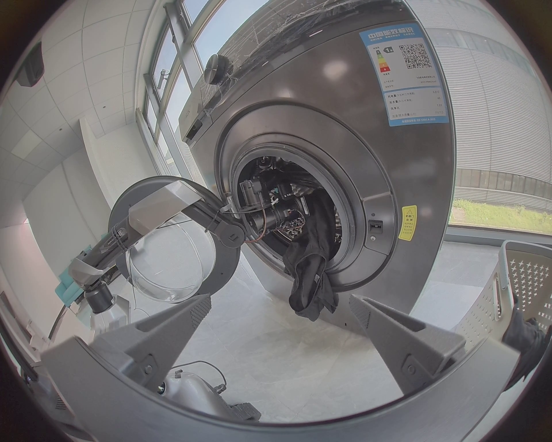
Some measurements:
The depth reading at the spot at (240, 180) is three hundred fifty-five millimetres.
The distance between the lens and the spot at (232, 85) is one hundred eighty-nine millimetres.
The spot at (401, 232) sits one hundred sixty-eight millimetres from the camera.
